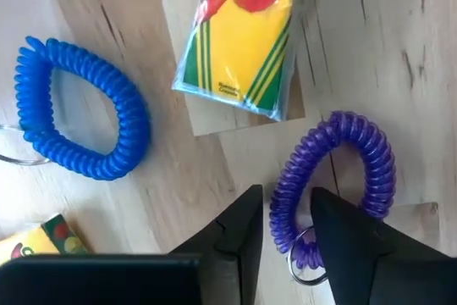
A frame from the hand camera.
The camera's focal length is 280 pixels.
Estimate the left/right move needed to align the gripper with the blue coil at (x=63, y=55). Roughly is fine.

left by 0.07 meters

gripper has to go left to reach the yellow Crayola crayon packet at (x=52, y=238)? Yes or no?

yes

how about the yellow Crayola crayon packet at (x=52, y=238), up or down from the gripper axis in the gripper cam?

down

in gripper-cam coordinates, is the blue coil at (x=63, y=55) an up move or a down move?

up

